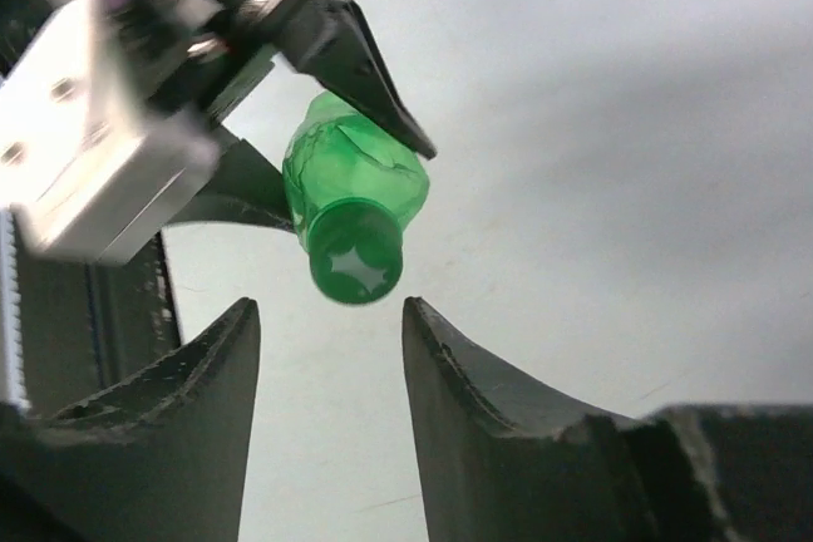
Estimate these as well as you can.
**Question:** Gripper fingertips to the green bottle, straight line: more than 40 millimeters?
**Answer:** yes

**Question:** fingertips past the green cap at x=355, y=232 after moving the gripper 10 millimeters forward?
**Answer:** no

